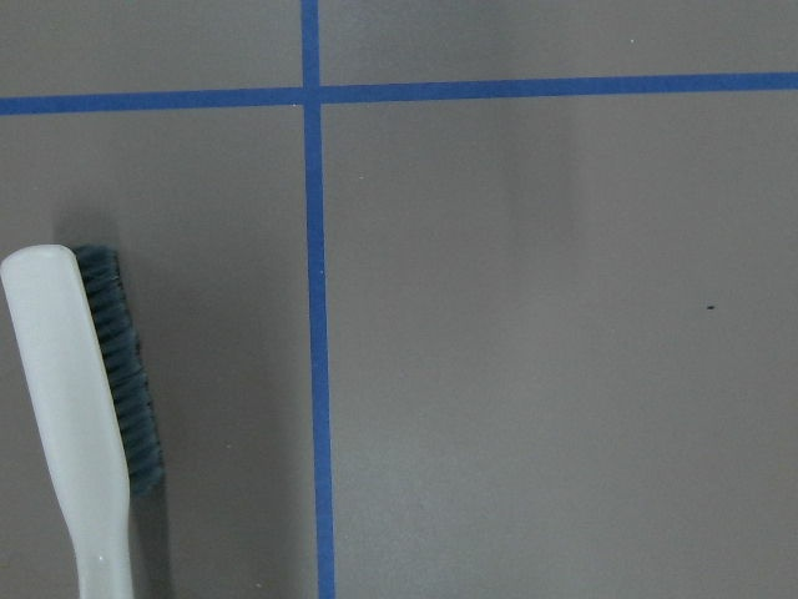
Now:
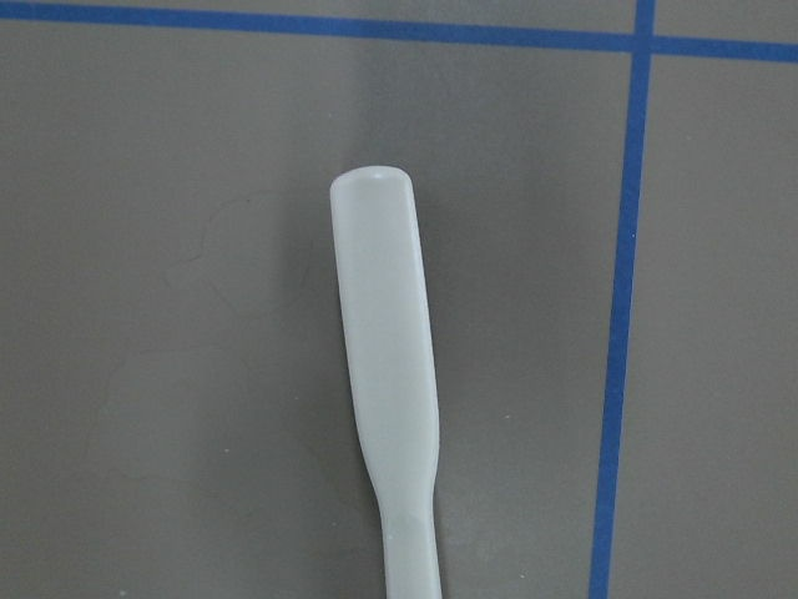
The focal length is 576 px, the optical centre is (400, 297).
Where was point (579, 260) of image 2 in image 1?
[276, 298]
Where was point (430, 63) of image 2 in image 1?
[121, 130]
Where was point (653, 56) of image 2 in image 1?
[323, 106]
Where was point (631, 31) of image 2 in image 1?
[301, 84]
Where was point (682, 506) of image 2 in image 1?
[391, 508]
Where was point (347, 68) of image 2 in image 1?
[45, 142]
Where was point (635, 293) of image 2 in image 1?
[329, 323]
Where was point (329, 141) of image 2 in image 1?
[36, 212]
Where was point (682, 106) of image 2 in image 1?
[353, 149]
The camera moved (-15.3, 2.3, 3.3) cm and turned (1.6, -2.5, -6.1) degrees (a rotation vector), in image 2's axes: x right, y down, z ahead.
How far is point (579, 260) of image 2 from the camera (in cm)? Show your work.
Match in image 1: (276, 298)
Lens distortion: small
Without the rotation = (276, 298) rotated by (-1.6, 2.5, 6.1) degrees = (302, 302)
Shift in x = 302 - 579 = -277 px
Pixels from centre = 302 - 400 = -98 px
Depth = (focal length * move right - pixels from centre * move ahead) / shift = (576 * (-15.3) - (-98) * 3.3) / (-277) = (-8812.8 - (-323.4)) / (-277) = -8489.4 / (-277) = 30.6 cm
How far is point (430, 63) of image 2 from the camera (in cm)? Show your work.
Match in image 1: (121, 130)
Lens distortion: small
Without the rotation = (121, 130) rotated by (-1.6, 2.5, 6.1) degrees = (171, 124)
Shift in x = 171 - 430 = -259 px
Pixels from centre = 171 - 400 = -229 px
Depth = (focal length * move right - pixels from centre * move ahead) / shift = (576 * (-15.3) - (-229) * 3.3) / (-259) = (-8812.8 - (-755.7)) / (-259) = -8057.1 / (-259) = 31.1 cm
